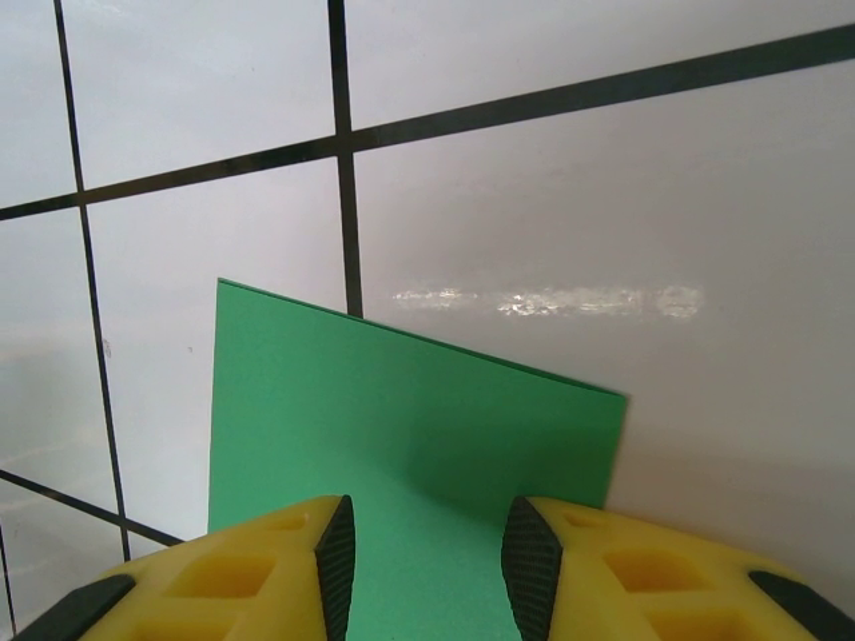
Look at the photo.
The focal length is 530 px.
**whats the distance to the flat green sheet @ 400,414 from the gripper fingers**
0.021 metres

